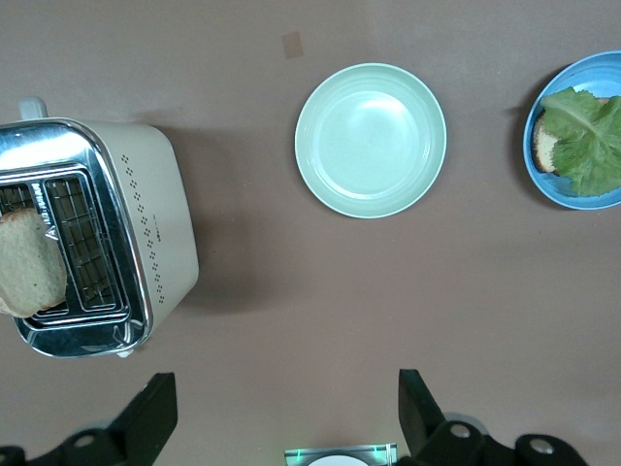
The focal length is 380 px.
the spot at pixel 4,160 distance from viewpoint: 0.352 m
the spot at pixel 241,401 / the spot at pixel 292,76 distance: 0.516 m
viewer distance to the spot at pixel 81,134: 0.347 m
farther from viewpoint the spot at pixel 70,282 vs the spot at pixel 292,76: The spot at pixel 292,76
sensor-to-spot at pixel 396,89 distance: 0.484 m
